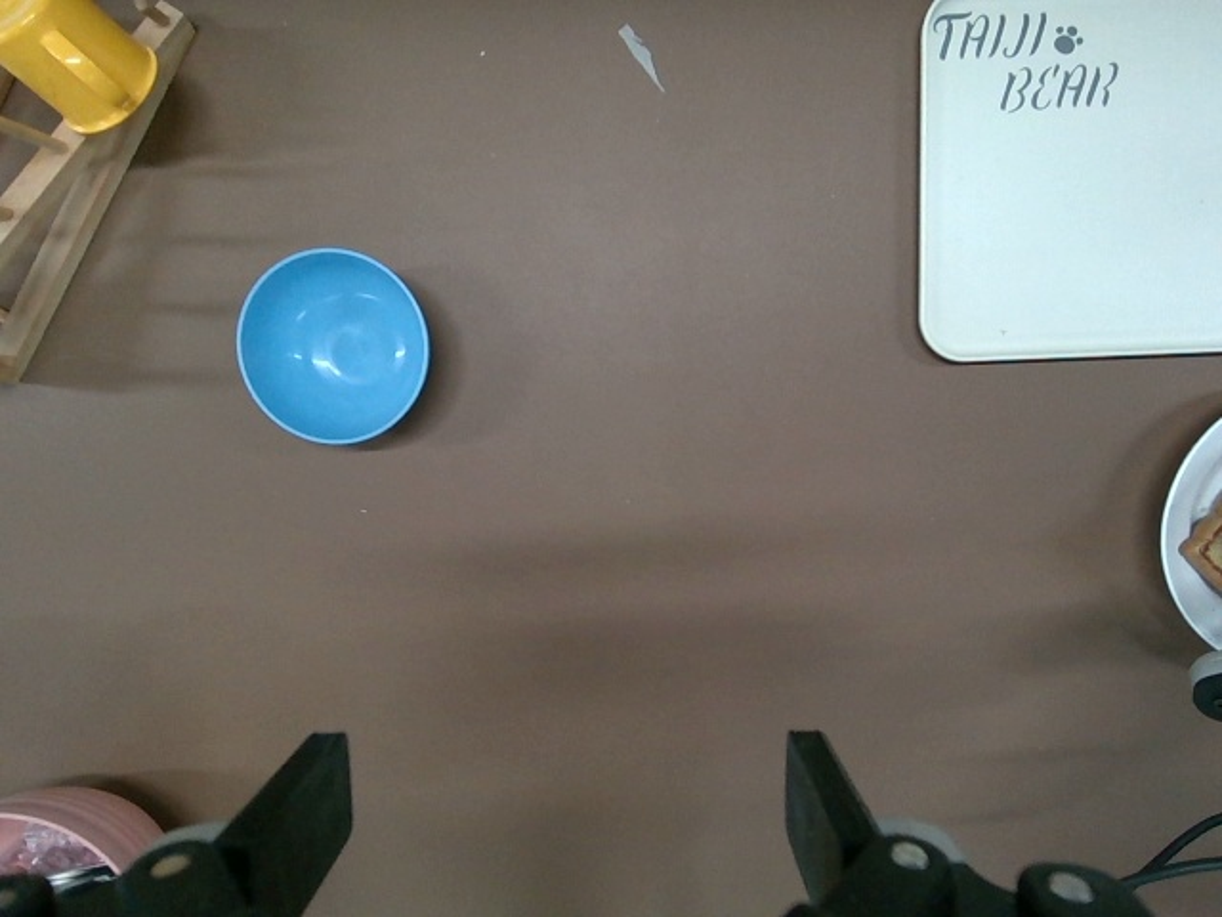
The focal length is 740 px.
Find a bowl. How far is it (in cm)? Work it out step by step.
Pixel: (333, 333)
Edges: (333, 249), (333, 444)
Apparent span = 444 - 249 = 195 px
Physical span ≈ 13.5 cm
Depth = focal length · physical span / apparent span = 740 · 13.5 / 195 = 51.2 cm
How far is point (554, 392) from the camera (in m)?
0.560
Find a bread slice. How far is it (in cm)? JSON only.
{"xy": [1194, 545], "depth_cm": 54.4}
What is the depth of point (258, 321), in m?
0.514
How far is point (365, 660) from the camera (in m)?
0.587
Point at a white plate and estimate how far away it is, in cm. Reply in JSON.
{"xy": [1194, 495], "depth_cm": 54.7}
